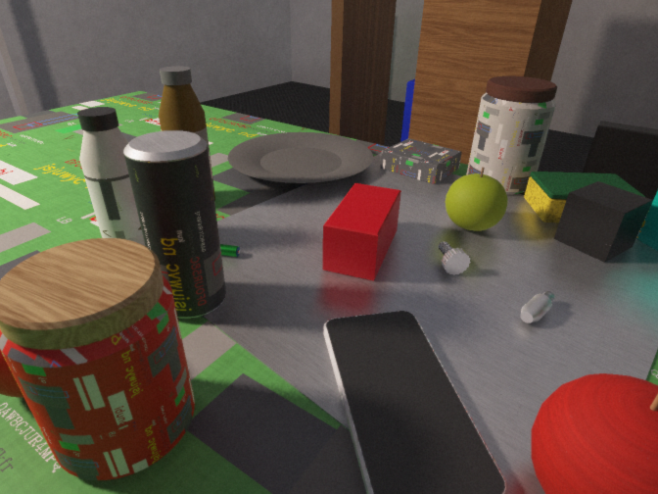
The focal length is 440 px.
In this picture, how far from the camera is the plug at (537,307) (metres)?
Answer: 0.342 meters
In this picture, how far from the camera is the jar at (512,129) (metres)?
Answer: 0.507 meters
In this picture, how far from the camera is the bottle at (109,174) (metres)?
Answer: 0.385 meters
